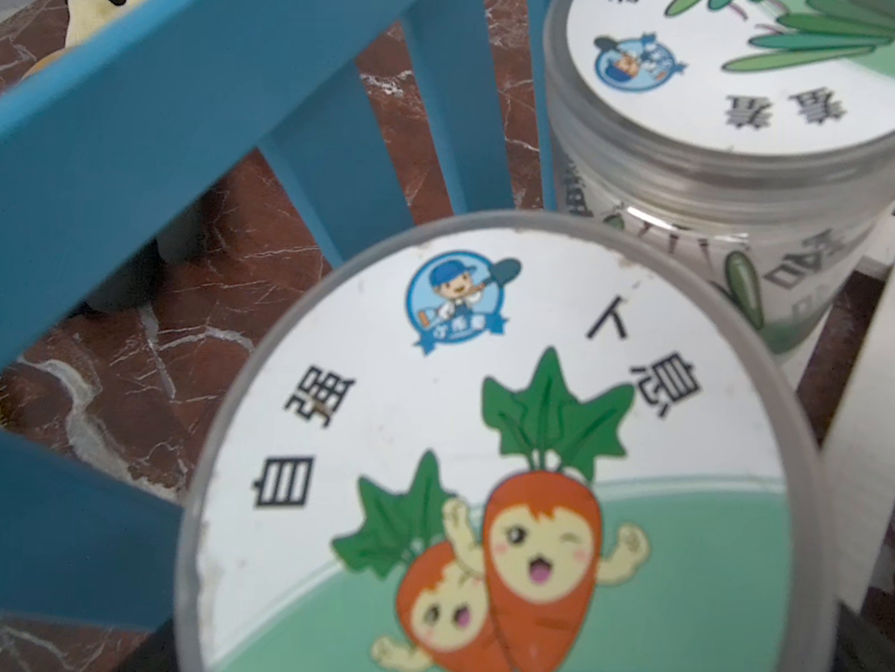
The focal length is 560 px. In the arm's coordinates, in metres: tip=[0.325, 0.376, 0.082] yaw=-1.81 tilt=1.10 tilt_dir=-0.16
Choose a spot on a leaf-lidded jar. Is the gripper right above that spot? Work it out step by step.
Leaf-lidded jar: at (760, 32)
Going straight down, the gripper lands at: (515, 598)
Error right in the picture ≈ 0.055 m
Error up in the picture ≈ 0.091 m
Picture right, in the arm's axes = (cos(yaw), sin(yaw)) = (cos(-1.81), sin(-1.81)) = (-0.237, -0.972)
Picture up, in the arm's axes = (-sin(yaw), cos(yaw)) = (0.972, -0.237)
Move = error right * picture right + error up * picture up = 0.055 * (-0.237, -0.972) + 0.091 * (0.972, -0.237) = (0.075, -0.075) m
New position = tip + move = (0.325, 0.376) + (0.075, -0.075) = (0.400, 0.301) m
Length of the move = sqrt(0.075^2 + (-0.075)^2) = 0.106 m
Lined up (within 0.02 m)? 0.106 >= 0.02, so no
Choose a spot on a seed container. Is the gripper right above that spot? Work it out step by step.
Seed container: at (490, 492)
Going straight down, the gripper lands at: (515, 598)
Error right in the picture ≈ 0.003 m
Error up in the picture ≈ 0.006 m
Picture right, in the arm's axes = (cos(yaw), sin(yaw)) = (cos(-1.81), sin(-1.81)) = (-0.237, -0.972)
Picture up, in the arm's axes = (-sin(yaw), cos(yaw)) = (0.972, -0.237)
Move = error right * picture right + error up * picture up = 0.003 * (-0.237, -0.972) + 0.006 * (0.972, -0.237) = (0.005, -0.004) m
New position = tip + move = (0.325, 0.376) + (0.005, -0.004) = (0.330, 0.372) m
Length of the move = sqrt(0.005^2 + (-0.004)^2) = 0.006 m
Lined up (within 0.02 m)? 0.006 < 0.02, so yes
